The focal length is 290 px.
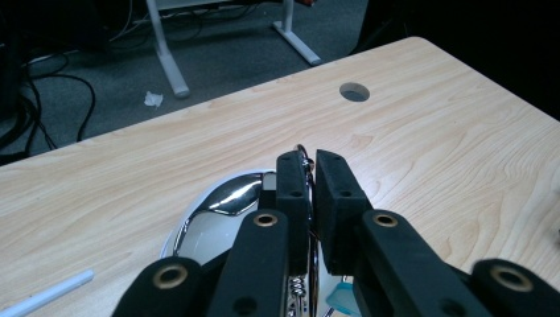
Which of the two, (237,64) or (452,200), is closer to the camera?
(452,200)

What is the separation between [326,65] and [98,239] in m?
0.422

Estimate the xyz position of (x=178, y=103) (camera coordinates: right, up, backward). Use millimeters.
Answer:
(-477, 260, -1348)

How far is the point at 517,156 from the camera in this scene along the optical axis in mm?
400

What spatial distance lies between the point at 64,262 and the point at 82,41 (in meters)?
1.483

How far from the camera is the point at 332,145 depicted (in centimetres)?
38.8

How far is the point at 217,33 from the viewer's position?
5.729 feet

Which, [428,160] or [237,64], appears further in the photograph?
[237,64]

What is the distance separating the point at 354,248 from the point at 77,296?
287 mm

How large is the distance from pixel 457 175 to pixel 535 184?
10.3 centimetres

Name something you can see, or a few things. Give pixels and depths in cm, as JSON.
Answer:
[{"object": "bowl", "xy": [218, 218], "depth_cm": 18.9}]

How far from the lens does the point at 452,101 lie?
46.6 centimetres

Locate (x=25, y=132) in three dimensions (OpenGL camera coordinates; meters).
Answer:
(-1.052, 0.108, -1.175)

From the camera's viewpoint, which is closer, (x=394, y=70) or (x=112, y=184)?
(x=112, y=184)

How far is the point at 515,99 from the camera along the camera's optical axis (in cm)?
48.2

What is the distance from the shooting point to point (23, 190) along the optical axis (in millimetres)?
313

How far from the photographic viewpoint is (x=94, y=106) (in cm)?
129.0

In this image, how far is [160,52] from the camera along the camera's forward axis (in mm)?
1463
